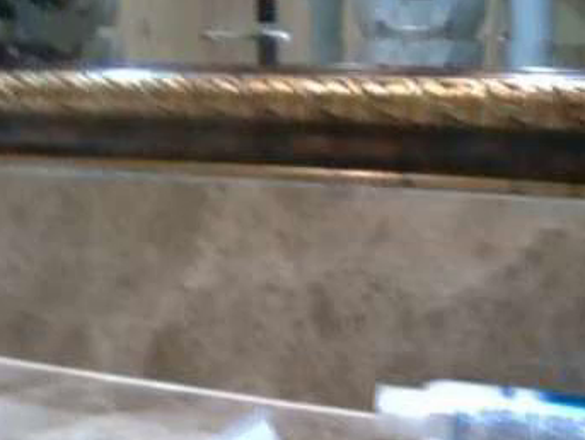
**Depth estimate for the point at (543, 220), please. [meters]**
around 0.337 m

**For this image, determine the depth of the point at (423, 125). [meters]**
around 0.349 m

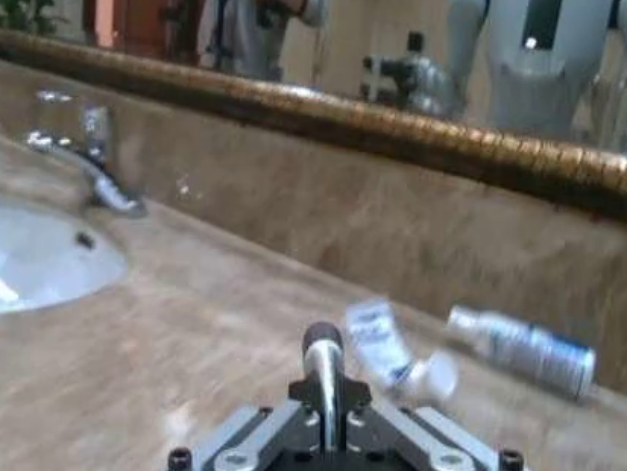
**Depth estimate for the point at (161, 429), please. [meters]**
around 0.350 m

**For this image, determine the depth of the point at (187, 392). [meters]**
around 0.390 m

